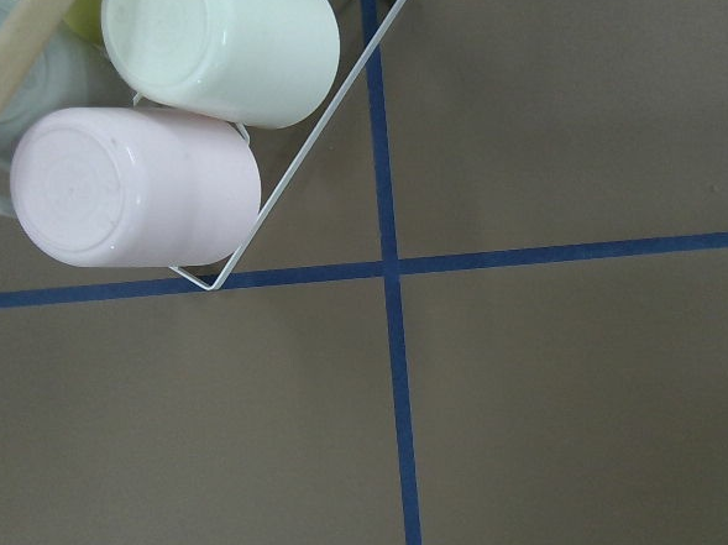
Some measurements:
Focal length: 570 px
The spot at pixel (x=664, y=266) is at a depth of 36.0 cm.
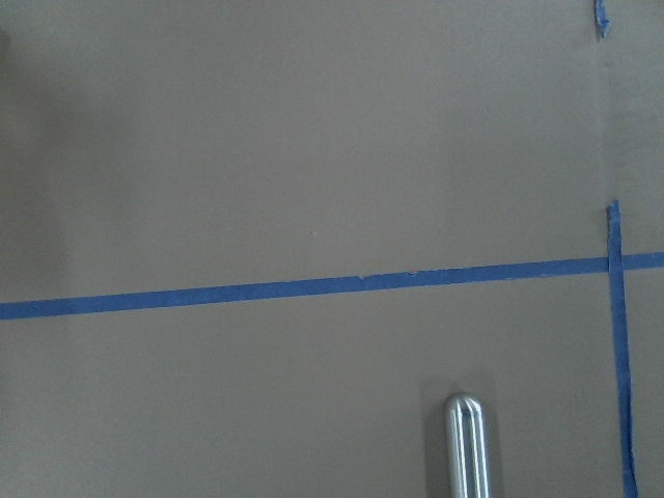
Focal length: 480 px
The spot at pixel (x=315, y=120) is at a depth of 30.1 cm.
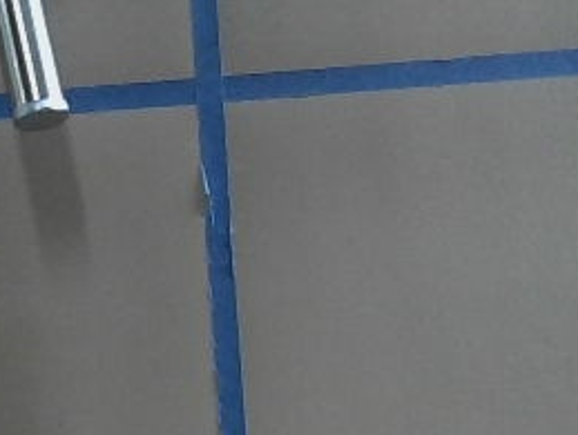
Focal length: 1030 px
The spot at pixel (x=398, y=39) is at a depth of 40.2 cm.
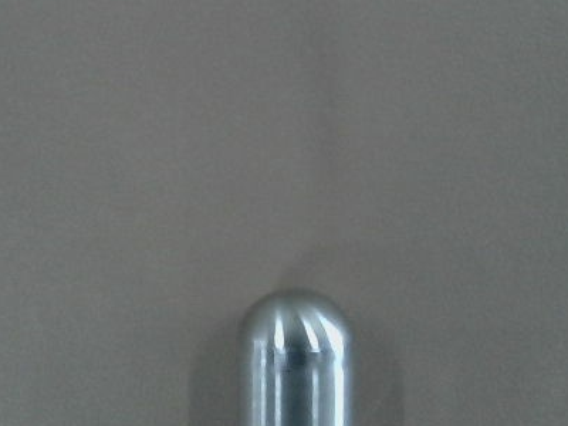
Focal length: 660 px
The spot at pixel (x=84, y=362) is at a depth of 14.9 cm.
